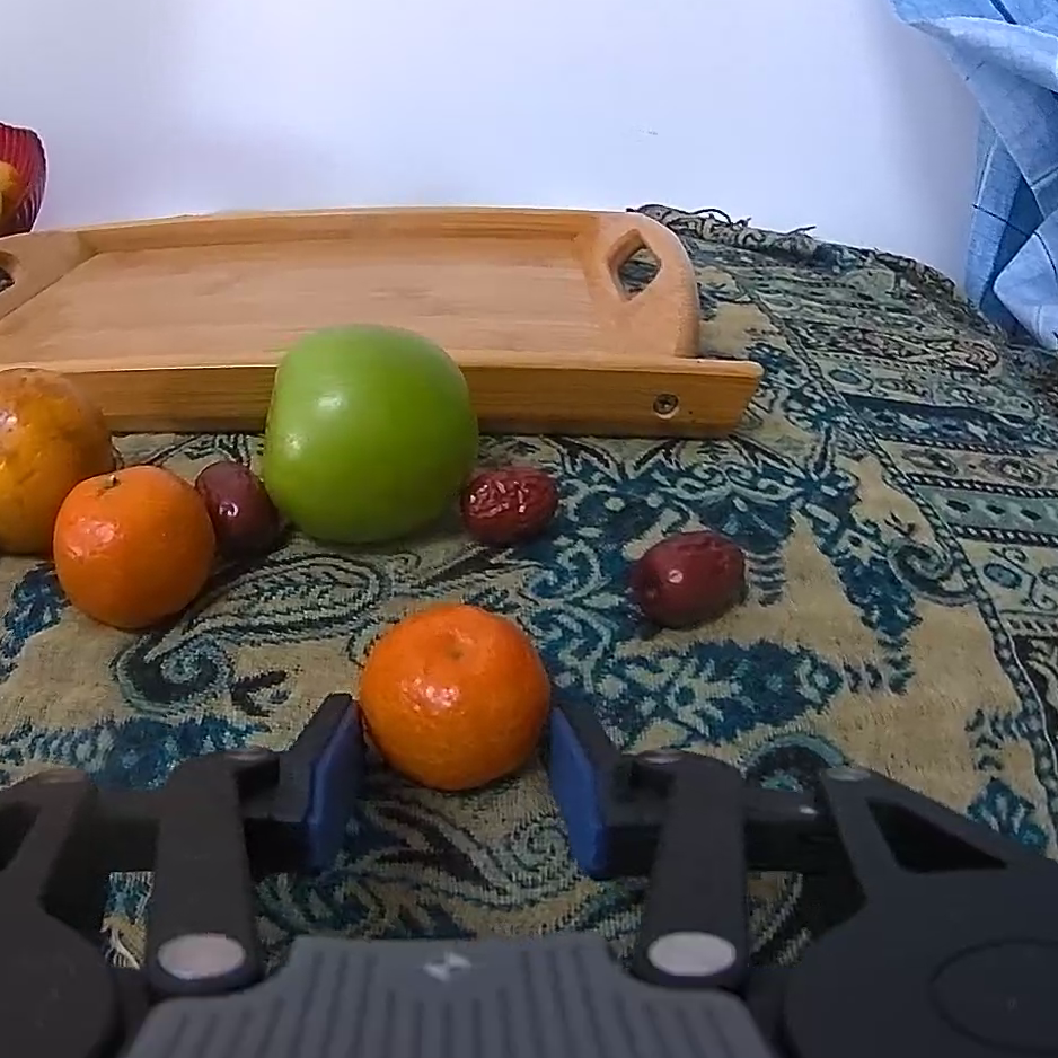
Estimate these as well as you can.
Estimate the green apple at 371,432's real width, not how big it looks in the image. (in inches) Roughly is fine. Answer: 2 in
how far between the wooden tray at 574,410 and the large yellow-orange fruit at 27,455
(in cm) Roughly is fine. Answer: 17 cm
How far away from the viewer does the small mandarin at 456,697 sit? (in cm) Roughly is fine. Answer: 15 cm
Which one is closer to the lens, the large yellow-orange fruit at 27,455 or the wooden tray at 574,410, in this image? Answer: the large yellow-orange fruit
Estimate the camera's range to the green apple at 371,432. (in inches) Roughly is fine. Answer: 8 in
